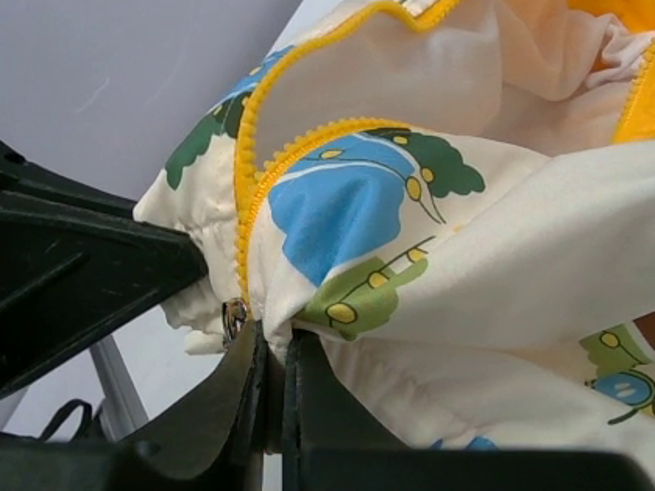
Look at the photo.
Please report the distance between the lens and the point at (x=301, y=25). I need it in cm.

72cm.

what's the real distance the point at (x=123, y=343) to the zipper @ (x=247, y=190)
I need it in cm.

56cm.

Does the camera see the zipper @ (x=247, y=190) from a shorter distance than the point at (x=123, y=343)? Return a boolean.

True

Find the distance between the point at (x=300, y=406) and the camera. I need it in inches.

4in.

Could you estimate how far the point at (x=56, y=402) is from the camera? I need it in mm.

709mm.

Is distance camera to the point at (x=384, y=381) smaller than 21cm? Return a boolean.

True

